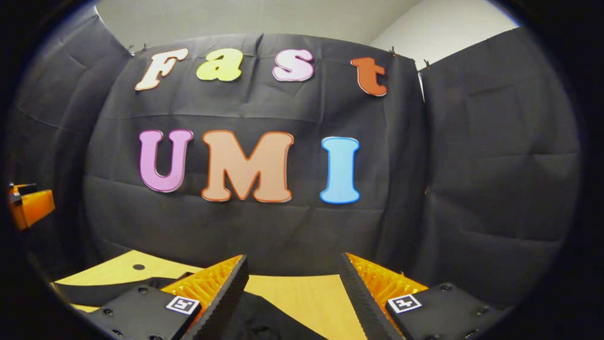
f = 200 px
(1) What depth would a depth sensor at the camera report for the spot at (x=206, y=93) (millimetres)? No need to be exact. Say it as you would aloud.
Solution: Eight hundred twenty-three millimetres.
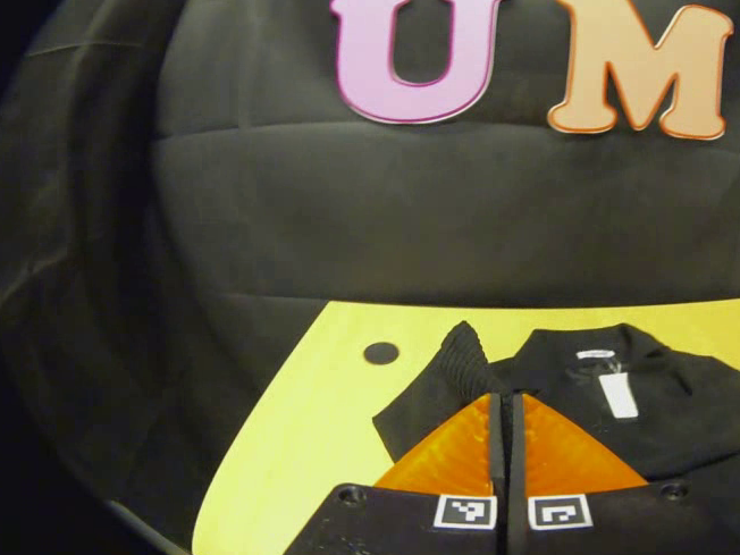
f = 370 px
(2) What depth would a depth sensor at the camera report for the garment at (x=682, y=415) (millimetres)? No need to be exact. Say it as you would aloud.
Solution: Two hundred forty-five millimetres.
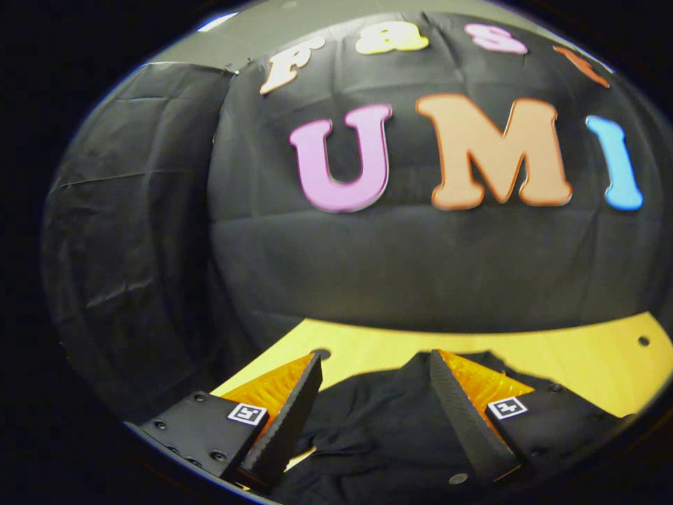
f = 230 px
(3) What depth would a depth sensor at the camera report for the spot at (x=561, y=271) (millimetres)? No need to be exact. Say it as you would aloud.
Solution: Three hundred eighty-eight millimetres.
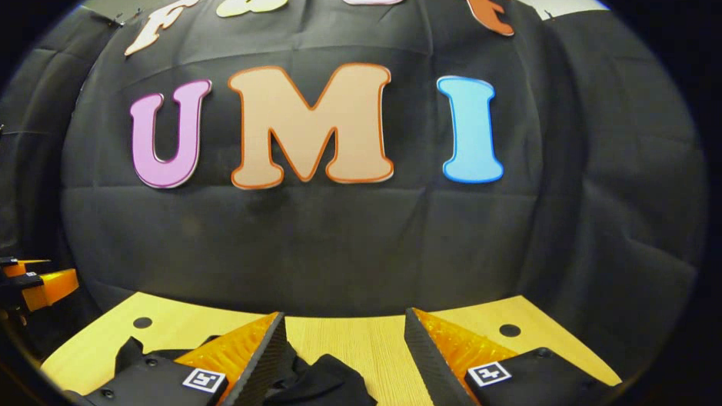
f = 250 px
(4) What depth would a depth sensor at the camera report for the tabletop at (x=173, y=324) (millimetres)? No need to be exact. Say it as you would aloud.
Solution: Four hundred thirty-one millimetres.
